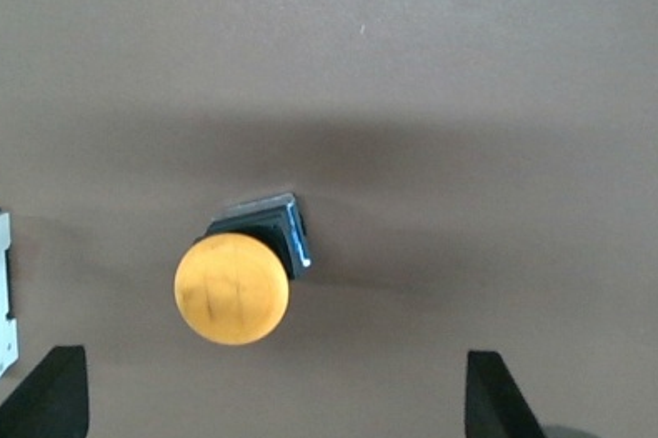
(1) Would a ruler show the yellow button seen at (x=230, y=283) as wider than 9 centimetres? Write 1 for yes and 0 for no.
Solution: 0
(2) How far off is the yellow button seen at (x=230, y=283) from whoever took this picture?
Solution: Estimated at 217 millimetres.
